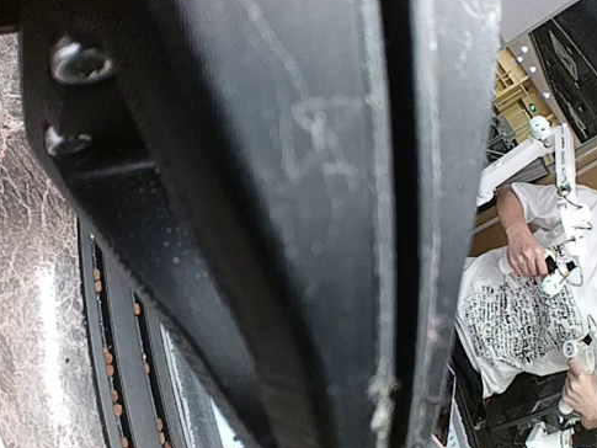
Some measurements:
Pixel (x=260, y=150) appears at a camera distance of 3 cm.
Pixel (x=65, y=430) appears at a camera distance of 21 cm.
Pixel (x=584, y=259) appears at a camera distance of 74 cm.
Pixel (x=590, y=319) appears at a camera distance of 71 cm.
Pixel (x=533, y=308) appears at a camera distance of 79 cm.
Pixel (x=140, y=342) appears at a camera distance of 28 cm.
